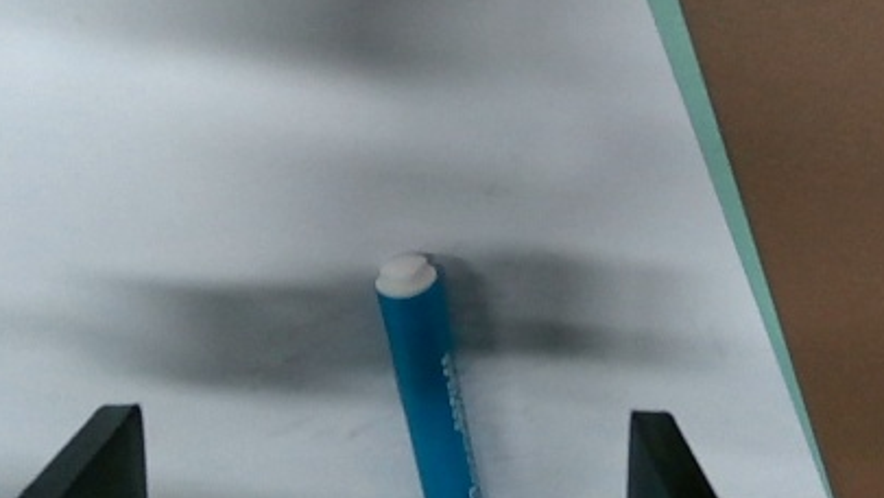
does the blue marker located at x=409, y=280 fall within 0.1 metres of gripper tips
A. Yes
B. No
A
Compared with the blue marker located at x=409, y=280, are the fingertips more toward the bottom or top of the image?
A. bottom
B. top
A
